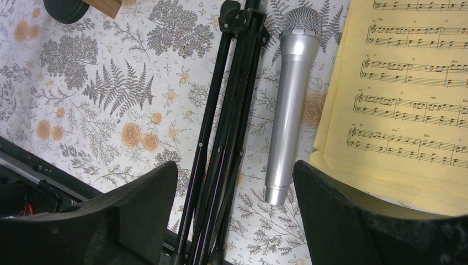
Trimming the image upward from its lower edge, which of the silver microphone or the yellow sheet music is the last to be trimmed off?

The silver microphone

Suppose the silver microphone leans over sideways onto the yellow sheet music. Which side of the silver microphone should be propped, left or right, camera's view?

Right

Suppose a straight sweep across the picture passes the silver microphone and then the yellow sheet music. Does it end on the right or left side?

Right

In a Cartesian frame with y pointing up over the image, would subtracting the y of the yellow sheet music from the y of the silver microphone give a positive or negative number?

Positive

